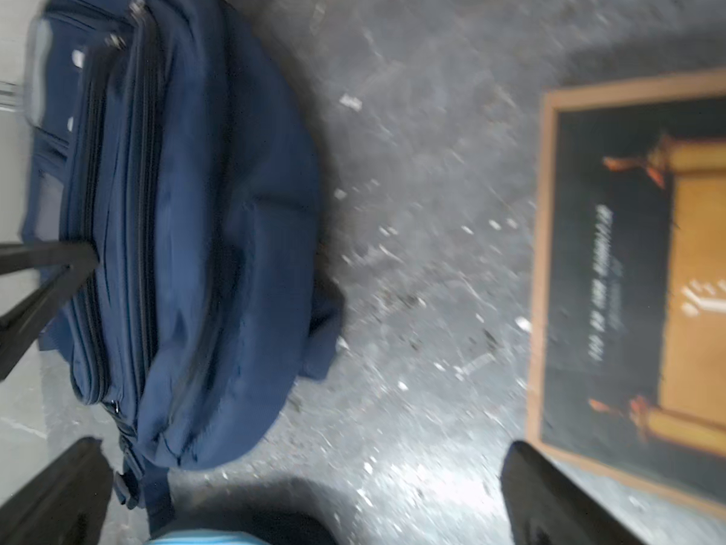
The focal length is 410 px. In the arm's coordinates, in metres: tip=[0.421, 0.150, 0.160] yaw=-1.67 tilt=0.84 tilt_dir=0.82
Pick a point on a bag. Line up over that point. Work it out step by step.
Bag: at (188, 178)
Spot straight below the gripper: (492, 333)
Gap right in the image ≈ -0.134 m
Gap up in the image ≈ 0.075 m
Image right, in the arm's axes = (cos(yaw), sin(yaw)) = (cos(-1.67), sin(-1.67)) = (-0.099, -0.995)
Image up, in the arm's axes = (-sin(yaw), cos(yaw)) = (0.995, -0.099)
Move = gap right × image right + gap up × image up = -0.134 × (-0.099, -0.995) + 0.075 × (0.995, -0.099) = (0.088, 0.126) m
Target = tip + move = (0.421, 0.150) + (0.088, 0.126) = (0.509, 0.276) m
Distance to move = √(0.088² + 0.126²) = 0.154 m
Lined up before moving (within 0.02 m)? 0.154 ≥ 0.02, so no
